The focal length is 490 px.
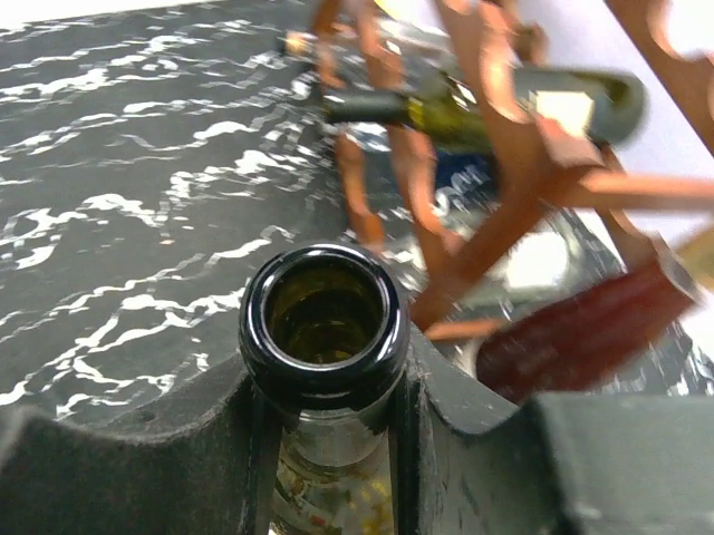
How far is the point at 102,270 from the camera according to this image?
40.7cm

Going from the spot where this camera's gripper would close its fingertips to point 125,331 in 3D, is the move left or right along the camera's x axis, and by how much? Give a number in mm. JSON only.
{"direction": "left", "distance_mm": 180}

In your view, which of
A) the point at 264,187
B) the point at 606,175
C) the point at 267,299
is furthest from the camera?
the point at 264,187

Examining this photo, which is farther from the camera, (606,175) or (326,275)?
(606,175)

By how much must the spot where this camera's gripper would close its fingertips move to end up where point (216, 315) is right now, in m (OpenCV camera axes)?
(-0.115, 0.022, 0.267)

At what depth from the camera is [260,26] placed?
63.3 cm

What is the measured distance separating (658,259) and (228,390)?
227 mm

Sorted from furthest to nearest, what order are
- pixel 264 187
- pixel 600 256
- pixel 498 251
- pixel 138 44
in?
pixel 600 256, pixel 138 44, pixel 264 187, pixel 498 251

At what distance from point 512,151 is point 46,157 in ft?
1.353

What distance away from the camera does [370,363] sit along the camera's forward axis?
0.270 feet

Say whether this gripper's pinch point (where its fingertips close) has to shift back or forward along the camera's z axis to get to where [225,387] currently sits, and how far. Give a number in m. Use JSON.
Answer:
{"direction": "back", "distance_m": 0.063}

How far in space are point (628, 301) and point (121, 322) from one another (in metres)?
0.360

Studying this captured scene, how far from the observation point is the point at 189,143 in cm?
50.1

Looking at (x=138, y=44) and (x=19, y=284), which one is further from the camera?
(x=138, y=44)

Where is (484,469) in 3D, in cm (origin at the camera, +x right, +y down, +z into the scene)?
(0.8, 1.3, 3.1)

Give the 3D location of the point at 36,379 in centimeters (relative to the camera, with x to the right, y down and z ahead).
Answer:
(-23.2, 8.1, 35.1)

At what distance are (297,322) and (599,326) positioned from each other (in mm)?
216

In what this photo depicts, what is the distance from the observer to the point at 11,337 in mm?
360

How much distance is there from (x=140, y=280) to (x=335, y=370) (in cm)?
37.6

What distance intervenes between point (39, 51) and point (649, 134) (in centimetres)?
67.7

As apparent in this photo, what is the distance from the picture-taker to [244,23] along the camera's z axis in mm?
626

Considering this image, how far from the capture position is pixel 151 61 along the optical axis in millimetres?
543

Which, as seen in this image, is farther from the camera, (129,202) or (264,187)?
(264,187)

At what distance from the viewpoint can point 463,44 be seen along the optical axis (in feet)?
0.997

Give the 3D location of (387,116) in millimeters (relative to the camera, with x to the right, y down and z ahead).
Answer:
(25, -122, 391)

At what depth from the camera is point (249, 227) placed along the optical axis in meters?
0.471

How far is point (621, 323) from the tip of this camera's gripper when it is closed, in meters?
0.175
